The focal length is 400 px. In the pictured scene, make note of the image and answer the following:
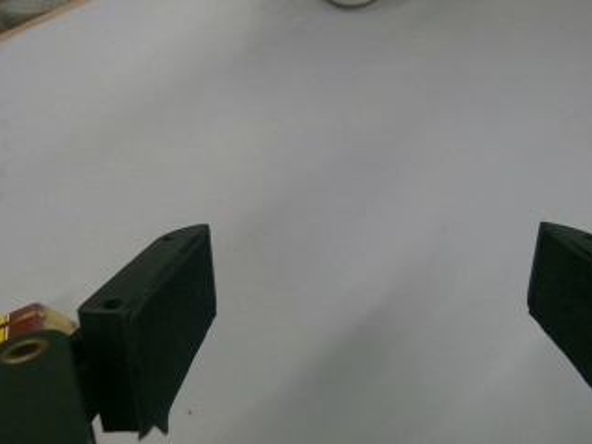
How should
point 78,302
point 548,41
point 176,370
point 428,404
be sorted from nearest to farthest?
point 176,370
point 428,404
point 78,302
point 548,41

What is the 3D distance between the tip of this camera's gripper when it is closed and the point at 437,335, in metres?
0.058

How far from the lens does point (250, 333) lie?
0.530 ft

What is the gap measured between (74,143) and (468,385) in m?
0.248

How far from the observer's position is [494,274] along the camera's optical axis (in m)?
0.152

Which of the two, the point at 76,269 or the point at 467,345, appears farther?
the point at 76,269

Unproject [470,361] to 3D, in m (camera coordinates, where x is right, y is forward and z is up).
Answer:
(0.062, 0.137, -0.050)

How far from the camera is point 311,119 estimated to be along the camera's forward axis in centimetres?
22.2

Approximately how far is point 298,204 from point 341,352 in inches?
2.86

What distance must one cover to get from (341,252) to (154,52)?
0.215 m

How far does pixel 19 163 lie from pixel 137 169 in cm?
8.1

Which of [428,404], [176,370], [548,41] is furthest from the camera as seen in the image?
[548,41]

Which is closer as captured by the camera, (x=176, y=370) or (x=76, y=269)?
(x=176, y=370)

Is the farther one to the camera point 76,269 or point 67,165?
point 67,165

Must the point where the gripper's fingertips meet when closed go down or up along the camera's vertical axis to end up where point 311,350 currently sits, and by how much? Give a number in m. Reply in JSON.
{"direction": "down", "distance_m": 0.041}

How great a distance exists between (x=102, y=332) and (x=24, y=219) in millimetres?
194

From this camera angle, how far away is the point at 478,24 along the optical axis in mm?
239

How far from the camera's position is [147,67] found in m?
0.283

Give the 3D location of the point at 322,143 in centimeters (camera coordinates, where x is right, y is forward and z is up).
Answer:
(1.4, 21.0, 4.1)

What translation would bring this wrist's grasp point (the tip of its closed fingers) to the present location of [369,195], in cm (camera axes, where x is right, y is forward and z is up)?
(1.5, 7.4, 2.0)

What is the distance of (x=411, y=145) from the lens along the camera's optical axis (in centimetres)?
19.7

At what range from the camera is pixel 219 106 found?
0.800 ft

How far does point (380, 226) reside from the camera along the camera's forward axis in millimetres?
175

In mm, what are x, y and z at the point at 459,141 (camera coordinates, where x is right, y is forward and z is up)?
(81, 192, 40)

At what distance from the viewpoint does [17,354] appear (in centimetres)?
6.7

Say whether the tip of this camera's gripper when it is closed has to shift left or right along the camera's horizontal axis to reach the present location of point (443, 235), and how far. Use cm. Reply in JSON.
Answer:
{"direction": "right", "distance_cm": 4.4}
